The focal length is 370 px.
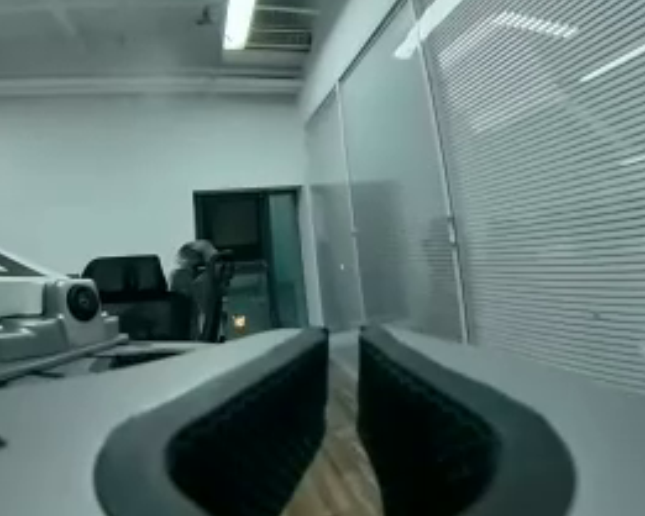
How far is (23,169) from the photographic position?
3.298 m

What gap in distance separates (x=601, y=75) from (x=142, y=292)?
179.7 cm

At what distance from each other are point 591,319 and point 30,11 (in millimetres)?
4691

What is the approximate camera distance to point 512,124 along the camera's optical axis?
45.49 inches

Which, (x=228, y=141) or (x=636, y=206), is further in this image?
(x=228, y=141)

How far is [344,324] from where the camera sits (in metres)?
3.353

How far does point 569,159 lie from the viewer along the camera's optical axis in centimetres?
96.6

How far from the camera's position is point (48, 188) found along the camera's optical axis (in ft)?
11.189

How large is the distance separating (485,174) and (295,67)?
10.129ft

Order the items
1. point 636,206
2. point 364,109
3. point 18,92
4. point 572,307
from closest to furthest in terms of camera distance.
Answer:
point 636,206, point 572,307, point 364,109, point 18,92

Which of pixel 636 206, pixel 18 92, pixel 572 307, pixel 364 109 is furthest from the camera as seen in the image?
pixel 18 92

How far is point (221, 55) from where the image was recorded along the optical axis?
3.581 m

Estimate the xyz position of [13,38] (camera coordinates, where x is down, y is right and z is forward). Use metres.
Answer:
(-2.082, -3.387, 2.891)

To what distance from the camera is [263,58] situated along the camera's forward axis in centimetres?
349.7

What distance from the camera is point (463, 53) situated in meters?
1.304

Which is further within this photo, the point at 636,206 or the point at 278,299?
the point at 278,299

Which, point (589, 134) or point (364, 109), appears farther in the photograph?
point (364, 109)

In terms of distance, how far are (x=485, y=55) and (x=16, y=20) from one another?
14.065 ft

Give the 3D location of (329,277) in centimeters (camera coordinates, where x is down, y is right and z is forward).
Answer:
(18.9, 6.9, 359.7)

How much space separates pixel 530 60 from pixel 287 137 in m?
3.407

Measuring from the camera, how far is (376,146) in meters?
2.226

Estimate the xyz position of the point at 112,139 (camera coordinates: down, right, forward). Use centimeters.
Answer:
(-114.8, -225.8, 356.3)

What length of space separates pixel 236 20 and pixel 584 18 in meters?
2.444
